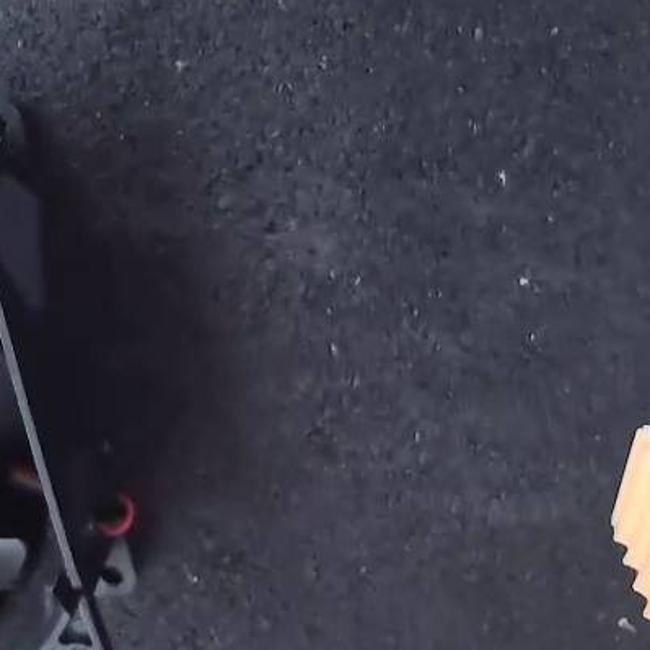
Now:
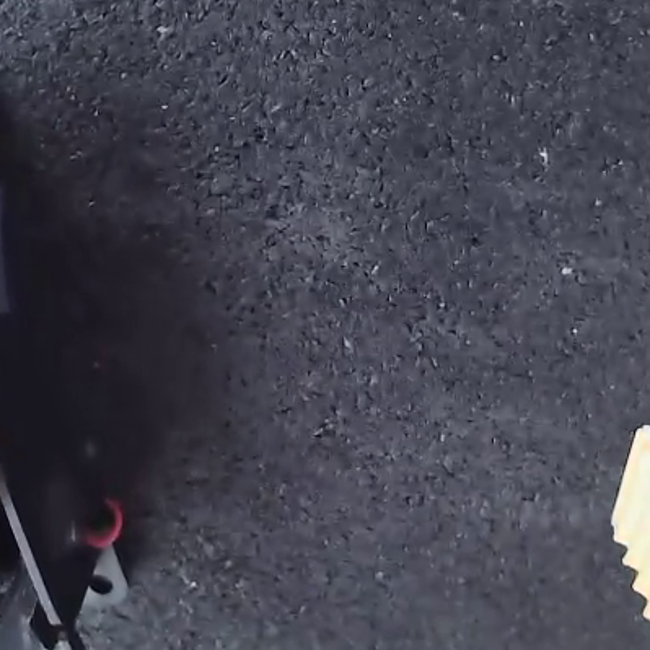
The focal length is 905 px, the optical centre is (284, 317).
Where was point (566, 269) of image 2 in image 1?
[523, 280]
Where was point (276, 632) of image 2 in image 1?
[268, 628]
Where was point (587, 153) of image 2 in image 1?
[540, 175]
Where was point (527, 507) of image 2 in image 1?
[494, 504]
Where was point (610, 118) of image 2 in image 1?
[560, 142]
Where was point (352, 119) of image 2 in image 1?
[339, 145]
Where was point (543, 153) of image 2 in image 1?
[501, 175]
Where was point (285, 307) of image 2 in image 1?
[280, 314]
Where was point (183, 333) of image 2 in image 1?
[188, 334]
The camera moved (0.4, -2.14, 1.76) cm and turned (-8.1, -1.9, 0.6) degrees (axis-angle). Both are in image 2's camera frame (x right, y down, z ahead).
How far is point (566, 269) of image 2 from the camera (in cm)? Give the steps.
In image 1: (523, 280)
Lens distortion: too large to triangulate
Estimated depth ≈ 13.3 cm
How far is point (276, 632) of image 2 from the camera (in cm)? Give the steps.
In image 1: (268, 628)
Lens distortion: too large to triangulate
Estimated depth ≈ 16.0 cm
